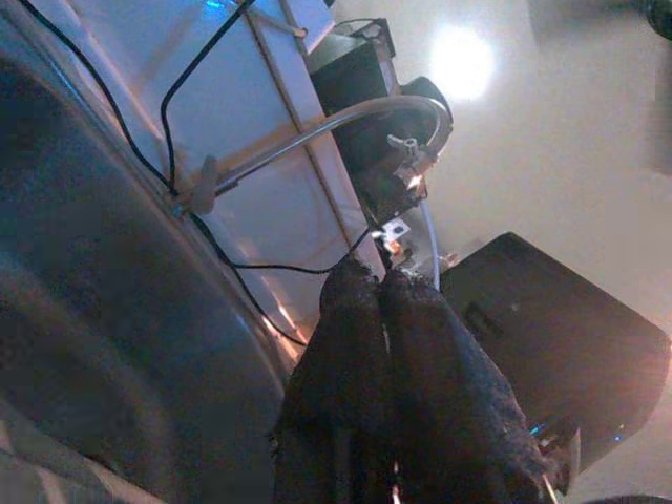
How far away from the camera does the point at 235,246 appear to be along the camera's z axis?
2.069 ft

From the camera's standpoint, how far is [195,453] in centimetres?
51.8

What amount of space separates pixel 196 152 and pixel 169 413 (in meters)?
0.336

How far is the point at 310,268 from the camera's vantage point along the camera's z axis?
0.714m

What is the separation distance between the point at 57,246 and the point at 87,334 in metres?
0.111

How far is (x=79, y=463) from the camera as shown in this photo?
105 millimetres

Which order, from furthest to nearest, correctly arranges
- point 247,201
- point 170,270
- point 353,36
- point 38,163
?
1. point 353,36
2. point 247,201
3. point 170,270
4. point 38,163

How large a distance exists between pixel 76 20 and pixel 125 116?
9.6 centimetres

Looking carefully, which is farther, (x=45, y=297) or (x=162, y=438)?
(x=162, y=438)

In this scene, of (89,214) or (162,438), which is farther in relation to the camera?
(162,438)

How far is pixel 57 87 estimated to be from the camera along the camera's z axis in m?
0.351

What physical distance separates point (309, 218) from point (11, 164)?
381 millimetres

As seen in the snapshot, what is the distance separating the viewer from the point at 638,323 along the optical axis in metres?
0.563

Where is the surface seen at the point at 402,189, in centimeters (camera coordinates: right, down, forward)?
(6.1, -6.3, 41.1)

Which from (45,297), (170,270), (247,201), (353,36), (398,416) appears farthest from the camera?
(353,36)

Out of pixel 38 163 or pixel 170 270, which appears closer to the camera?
pixel 38 163

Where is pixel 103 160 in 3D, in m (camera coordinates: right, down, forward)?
(-0.230, -0.092, 0.404)

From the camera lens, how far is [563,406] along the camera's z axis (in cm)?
53.2

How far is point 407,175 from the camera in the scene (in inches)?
15.94

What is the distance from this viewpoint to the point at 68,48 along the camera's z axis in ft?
1.342

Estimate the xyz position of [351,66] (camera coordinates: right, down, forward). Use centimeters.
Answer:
(1.7, -29.2, 65.0)

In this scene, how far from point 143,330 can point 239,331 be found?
12.1 cm

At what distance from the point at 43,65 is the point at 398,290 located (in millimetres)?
405
